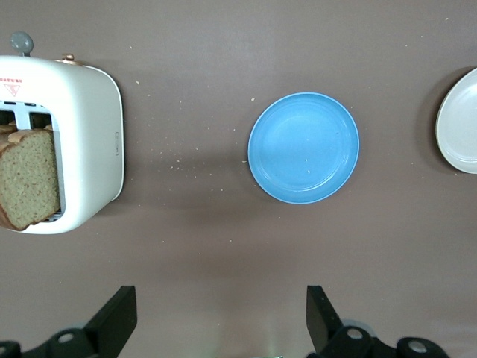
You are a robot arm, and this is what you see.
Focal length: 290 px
Question: Looking at the blue plate at (303, 143), how wide is it?
Answer: 19.7 cm

Question: Let me know the depth of the blue plate at (303, 143).
Answer: 52.2 cm

Question: What distance is there between the toaster at (68, 95) and the blue plate at (303, 143)?
Answer: 36.7 cm

